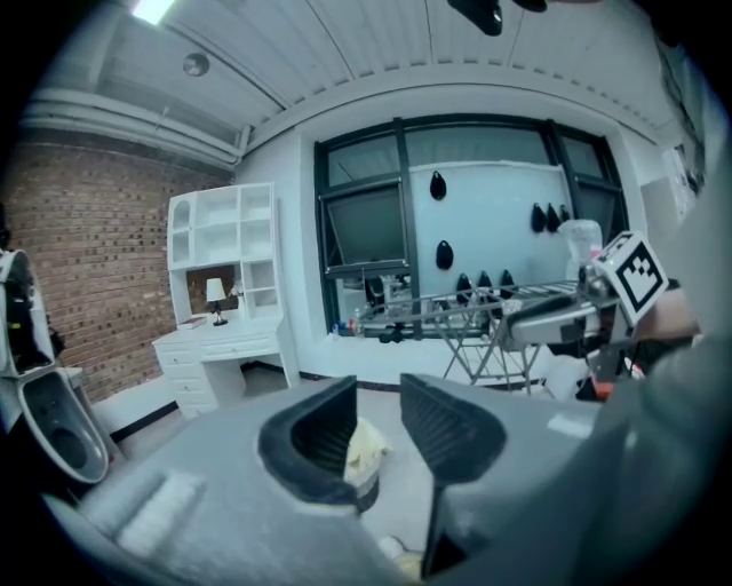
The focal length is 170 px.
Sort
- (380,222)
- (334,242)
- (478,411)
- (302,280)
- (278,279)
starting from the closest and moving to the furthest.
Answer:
(478,411) < (278,279) < (302,280) < (380,222) < (334,242)

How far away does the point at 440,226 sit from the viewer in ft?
4.64

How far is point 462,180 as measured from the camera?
129.7cm

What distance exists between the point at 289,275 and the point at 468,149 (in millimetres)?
2085

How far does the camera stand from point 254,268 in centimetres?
138.3

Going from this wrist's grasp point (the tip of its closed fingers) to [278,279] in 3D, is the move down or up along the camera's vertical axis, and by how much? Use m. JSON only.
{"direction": "up", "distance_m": 0.137}

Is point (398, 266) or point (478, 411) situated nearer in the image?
point (478, 411)

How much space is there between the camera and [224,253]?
1254 millimetres

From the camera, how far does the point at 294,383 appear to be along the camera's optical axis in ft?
4.00

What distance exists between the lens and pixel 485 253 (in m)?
1.34

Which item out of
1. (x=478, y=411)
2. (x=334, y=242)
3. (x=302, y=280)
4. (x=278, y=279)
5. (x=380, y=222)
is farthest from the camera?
(x=334, y=242)

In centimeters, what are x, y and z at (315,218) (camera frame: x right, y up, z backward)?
(-60.5, 71.9, -159.5)

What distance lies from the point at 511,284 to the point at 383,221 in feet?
4.35

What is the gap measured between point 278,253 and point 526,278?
2.22 meters

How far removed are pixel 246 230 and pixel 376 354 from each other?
1.55 m

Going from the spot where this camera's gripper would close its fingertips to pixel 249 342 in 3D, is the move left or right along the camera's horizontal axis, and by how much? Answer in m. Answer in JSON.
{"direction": "left", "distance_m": 0.808}

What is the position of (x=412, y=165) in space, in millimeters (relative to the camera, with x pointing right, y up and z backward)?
(349, 1195, -1424)

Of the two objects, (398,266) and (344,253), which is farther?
(344,253)

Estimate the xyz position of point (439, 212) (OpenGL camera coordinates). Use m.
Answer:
(0.565, 0.688, -1.401)

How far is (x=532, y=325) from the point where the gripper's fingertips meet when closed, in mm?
191

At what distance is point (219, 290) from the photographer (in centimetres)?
109.2

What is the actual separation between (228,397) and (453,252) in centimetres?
226.0

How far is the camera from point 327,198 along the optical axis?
158.2 centimetres

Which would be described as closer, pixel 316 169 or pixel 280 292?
pixel 280 292

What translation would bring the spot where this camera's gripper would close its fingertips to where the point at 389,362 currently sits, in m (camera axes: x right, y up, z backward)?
(0.103, -0.535, -1.227)

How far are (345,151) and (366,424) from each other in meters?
2.35

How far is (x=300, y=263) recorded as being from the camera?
1.44 m
